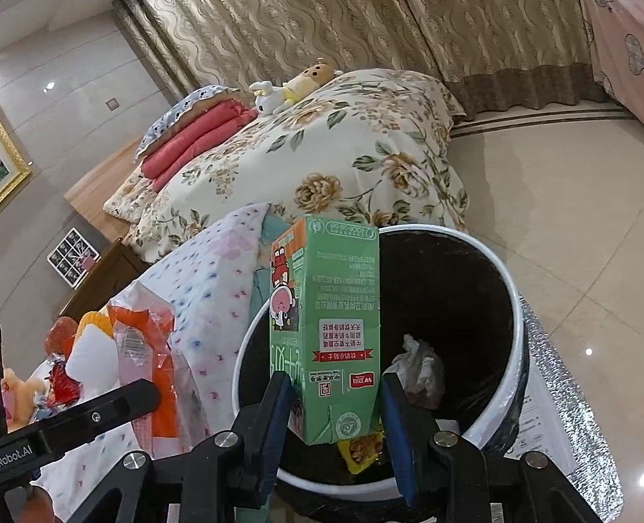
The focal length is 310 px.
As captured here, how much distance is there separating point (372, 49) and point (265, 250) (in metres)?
1.712

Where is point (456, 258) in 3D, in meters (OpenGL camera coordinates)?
(0.098, 0.004, -0.215)

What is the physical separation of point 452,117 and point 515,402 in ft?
5.459

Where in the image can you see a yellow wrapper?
(364,451)

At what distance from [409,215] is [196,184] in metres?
0.788

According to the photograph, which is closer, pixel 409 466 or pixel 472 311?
pixel 409 466

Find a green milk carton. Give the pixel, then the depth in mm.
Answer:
[326, 327], 109 mm

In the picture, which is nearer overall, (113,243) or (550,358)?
(550,358)

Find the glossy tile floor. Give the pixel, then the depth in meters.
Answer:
[581,194], 0.761 meters

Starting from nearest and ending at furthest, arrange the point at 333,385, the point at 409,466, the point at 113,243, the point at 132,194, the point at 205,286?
the point at 409,466 < the point at 333,385 < the point at 205,286 < the point at 113,243 < the point at 132,194

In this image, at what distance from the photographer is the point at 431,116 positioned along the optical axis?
3.265 feet

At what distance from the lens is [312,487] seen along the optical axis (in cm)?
12.5

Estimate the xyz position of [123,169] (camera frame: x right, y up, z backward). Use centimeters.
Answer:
(-126.5, 62.5, -166.5)

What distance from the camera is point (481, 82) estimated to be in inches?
55.65

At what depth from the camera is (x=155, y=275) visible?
17.77 inches

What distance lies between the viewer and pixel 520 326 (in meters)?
0.134

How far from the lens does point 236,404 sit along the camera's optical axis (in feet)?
0.636

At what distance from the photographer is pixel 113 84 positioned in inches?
66.66

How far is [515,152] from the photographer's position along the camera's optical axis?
1106mm

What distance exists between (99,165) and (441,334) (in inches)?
83.50
